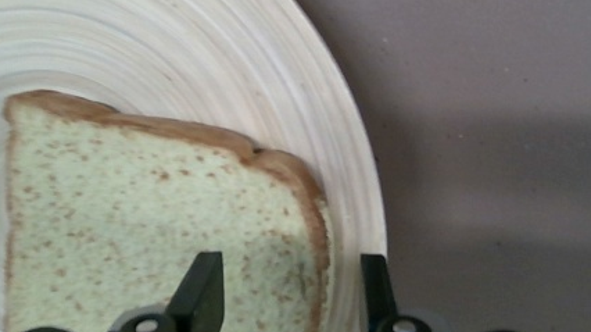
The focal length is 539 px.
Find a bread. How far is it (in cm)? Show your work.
Location: (145, 197)
Edges: (10, 224), (326, 291)
Size in the image = sqrt((326 - 10)^2 + (291 - 224)^2) = 323 px
Physical size: about 13.4 cm
Distance = focal length * physical size / size in the image = 539 * 13.4 / 323 = 22.4 cm
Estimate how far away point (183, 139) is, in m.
0.21
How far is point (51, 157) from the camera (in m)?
0.22
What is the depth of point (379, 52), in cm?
23.0
